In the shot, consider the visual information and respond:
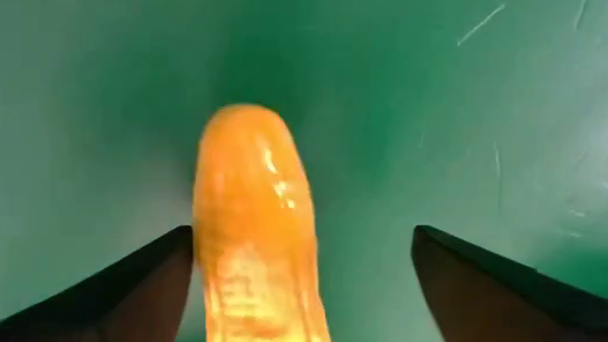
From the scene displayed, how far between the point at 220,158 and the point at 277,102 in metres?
0.03

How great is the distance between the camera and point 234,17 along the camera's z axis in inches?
3.71

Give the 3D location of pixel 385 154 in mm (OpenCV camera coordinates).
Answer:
(25, -5, 118)

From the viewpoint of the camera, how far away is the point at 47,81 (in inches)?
3.73

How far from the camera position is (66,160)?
105mm

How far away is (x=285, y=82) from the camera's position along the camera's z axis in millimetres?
103

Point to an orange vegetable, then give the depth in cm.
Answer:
(255, 243), 9.4 cm

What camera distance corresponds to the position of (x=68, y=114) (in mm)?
100

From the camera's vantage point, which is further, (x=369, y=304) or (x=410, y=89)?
(x=369, y=304)

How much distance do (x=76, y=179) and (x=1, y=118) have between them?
0.083ft

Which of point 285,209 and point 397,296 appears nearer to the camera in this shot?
point 285,209

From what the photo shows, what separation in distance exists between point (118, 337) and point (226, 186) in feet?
0.13

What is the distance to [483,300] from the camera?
0.256 ft

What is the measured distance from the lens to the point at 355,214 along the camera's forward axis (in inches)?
5.00

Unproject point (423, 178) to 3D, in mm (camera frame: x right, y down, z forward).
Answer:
(38, 2, 124)

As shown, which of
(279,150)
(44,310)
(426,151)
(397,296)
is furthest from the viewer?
(397,296)

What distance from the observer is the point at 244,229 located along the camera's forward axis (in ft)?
0.30

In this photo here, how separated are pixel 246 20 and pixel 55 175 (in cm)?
7.3
